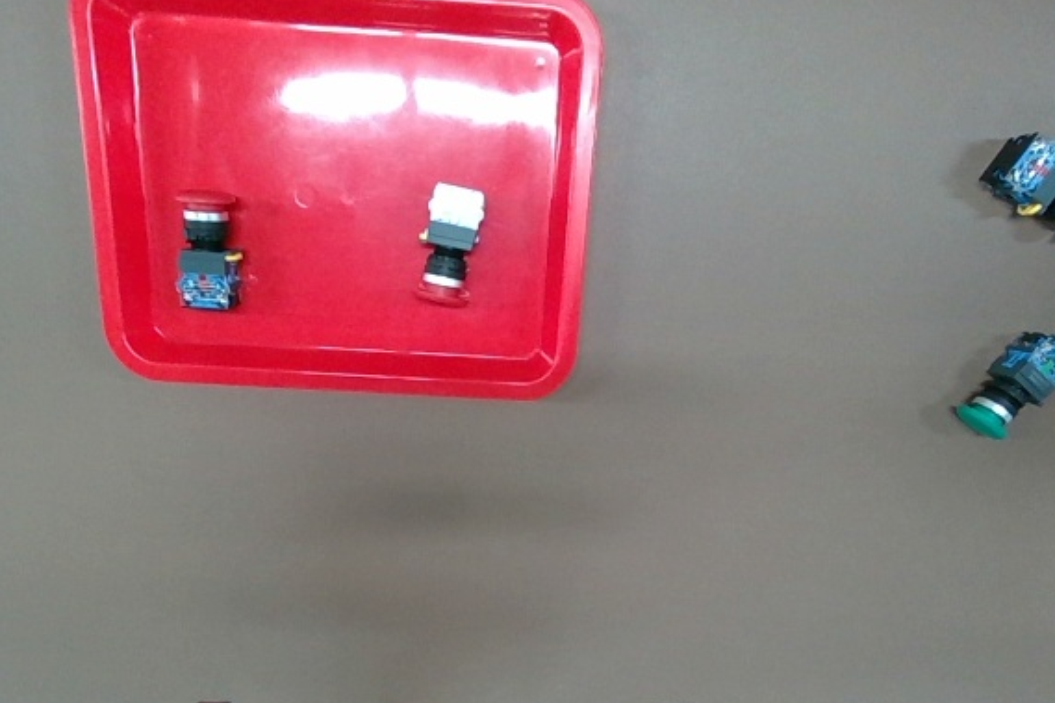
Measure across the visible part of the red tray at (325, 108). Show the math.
Physical size ≈ 33.1 cm
Edges: (91, 197), (588, 197)
Size in the image = 588 − 91 = 497 px
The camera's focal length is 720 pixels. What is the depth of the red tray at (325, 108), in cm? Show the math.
Distance = focal length × physical size ÷ size in the image = 720 × 33.1 ÷ 497 = 48.0 cm
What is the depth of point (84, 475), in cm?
56.5
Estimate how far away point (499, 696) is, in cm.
63.4
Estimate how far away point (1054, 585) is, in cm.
60.8
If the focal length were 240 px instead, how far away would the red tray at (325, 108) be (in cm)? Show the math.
Distance = focal length × physical size ÷ size in the image = 240 × 33.1 ÷ 497 = 16.0 cm
